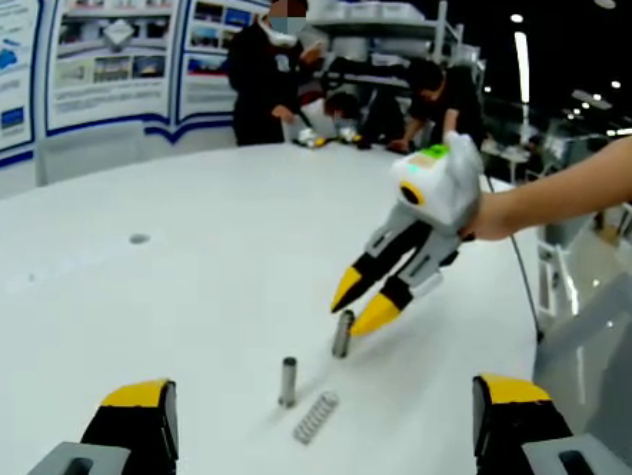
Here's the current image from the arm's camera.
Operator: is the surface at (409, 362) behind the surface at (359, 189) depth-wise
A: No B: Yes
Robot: A
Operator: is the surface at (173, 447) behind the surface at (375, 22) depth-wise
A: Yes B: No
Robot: B
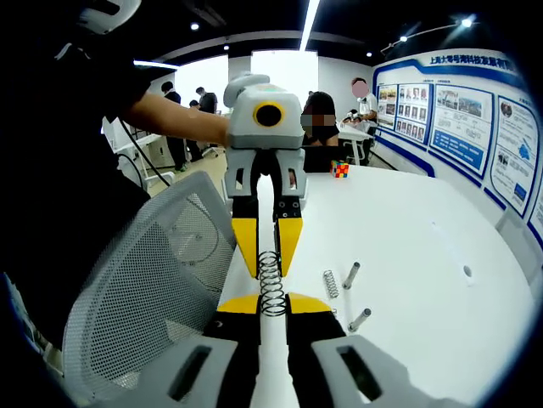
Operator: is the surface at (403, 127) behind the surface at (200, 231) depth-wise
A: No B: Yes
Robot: B
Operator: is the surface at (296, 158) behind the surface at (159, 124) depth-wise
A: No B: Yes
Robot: A
